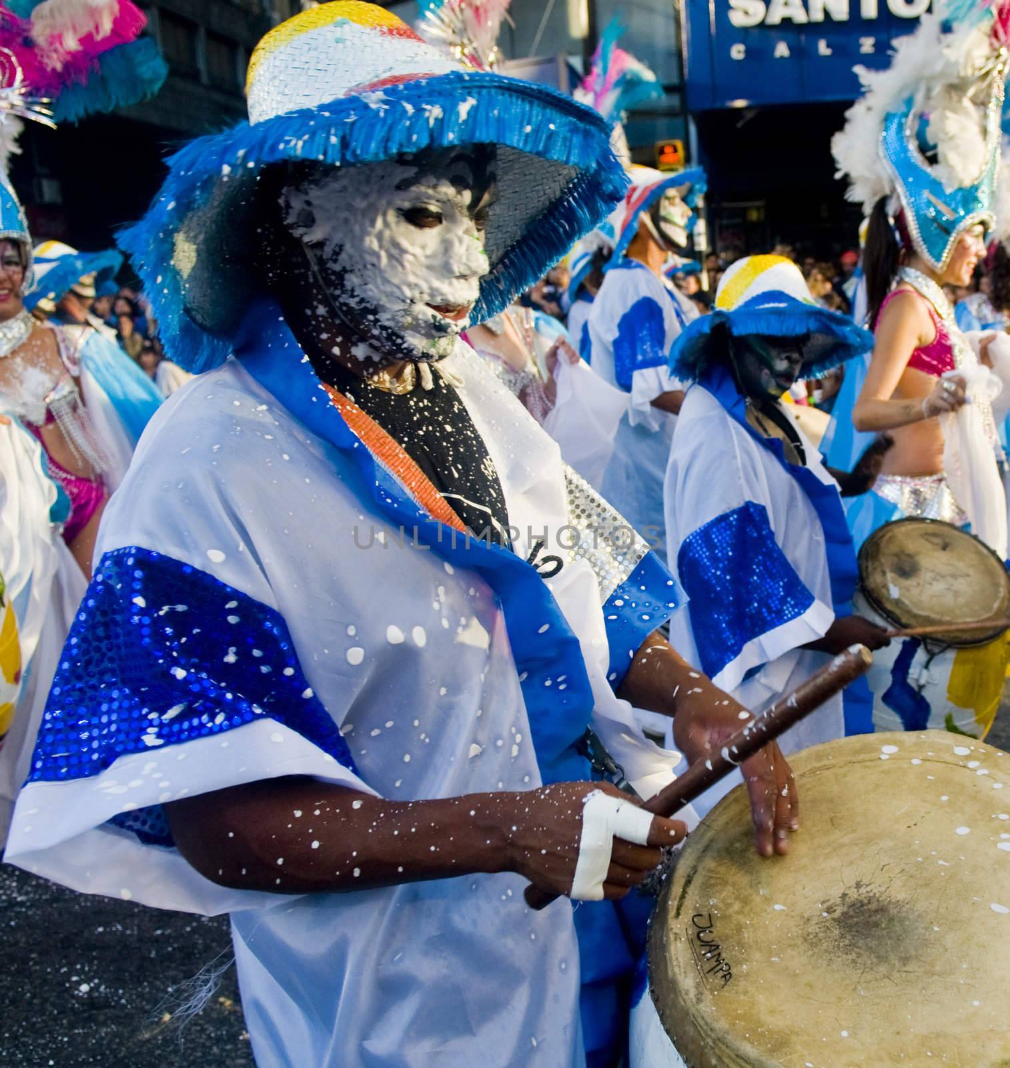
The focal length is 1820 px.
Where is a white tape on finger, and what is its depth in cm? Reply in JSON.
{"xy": [602, 838], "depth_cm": 163.8}
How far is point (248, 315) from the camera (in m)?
1.948
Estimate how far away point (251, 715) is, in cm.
166.4
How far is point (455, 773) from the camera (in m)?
1.807
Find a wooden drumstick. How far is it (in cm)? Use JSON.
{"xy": [748, 741], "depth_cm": 164.8}
